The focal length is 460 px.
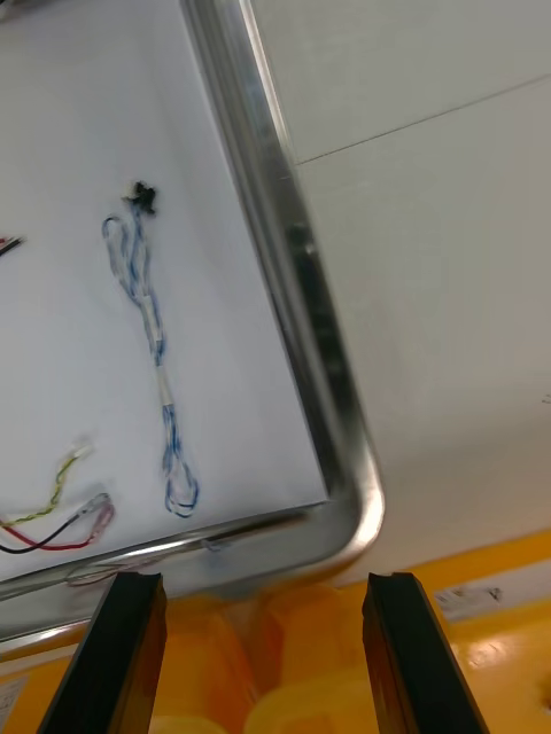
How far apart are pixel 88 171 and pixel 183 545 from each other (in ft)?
0.59

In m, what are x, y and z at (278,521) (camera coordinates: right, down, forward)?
(0.006, 0.076, 0.224)

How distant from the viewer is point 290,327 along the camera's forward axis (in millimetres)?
206

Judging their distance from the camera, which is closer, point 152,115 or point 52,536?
point 152,115

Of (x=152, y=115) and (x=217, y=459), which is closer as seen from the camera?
(x=152, y=115)

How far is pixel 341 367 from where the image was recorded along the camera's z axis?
181mm

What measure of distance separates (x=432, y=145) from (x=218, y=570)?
21.3 cm

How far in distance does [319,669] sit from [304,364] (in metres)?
0.13

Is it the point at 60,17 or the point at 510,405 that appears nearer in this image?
the point at 60,17

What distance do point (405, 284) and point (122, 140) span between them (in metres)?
0.14

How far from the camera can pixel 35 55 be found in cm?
18.4

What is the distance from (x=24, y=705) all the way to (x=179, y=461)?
0.482 feet

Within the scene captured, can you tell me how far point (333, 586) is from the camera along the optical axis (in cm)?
24.0

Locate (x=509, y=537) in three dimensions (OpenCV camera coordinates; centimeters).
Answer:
(12.7, 8.9, 23.4)

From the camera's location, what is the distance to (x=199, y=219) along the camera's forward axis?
197 millimetres

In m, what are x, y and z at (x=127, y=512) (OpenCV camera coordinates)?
(-0.069, 0.073, 0.228)

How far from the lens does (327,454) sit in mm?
217

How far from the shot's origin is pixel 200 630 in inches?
9.29

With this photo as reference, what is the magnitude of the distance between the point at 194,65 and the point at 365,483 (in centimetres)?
18.7

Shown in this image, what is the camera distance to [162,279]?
20.3 cm

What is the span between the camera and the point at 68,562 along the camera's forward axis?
23.5cm
